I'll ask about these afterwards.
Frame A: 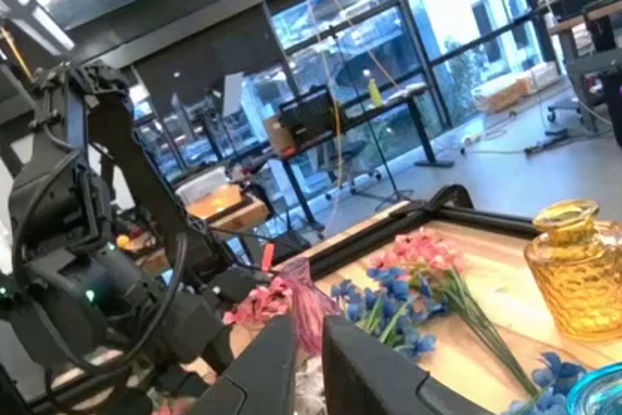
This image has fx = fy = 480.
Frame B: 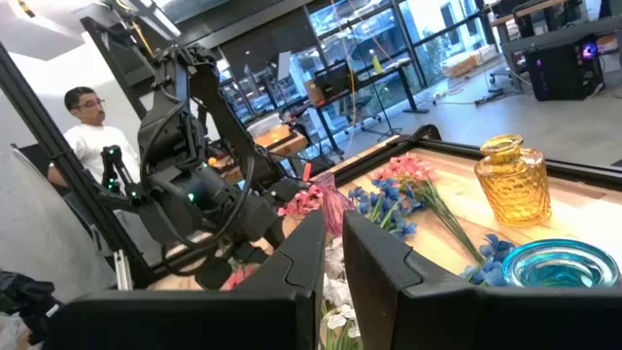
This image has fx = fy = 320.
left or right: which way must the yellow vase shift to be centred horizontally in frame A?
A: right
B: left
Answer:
B
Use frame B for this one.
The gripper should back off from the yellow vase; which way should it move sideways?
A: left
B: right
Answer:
A
